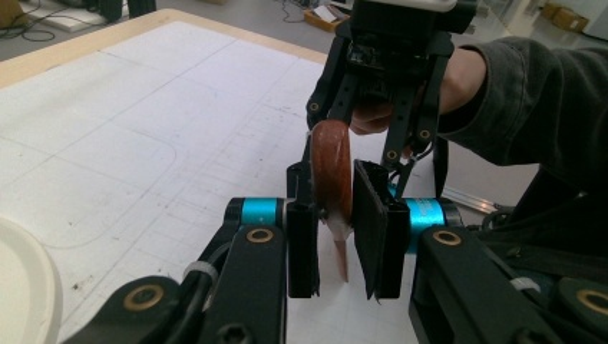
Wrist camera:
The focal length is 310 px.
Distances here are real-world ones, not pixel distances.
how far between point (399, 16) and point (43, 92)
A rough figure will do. 41 cm.
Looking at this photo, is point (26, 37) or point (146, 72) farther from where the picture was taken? Point (26, 37).
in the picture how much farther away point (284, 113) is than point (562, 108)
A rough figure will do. 15 cm.
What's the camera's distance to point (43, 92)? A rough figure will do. 36 cm.
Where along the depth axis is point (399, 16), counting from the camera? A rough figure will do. 16 cm.
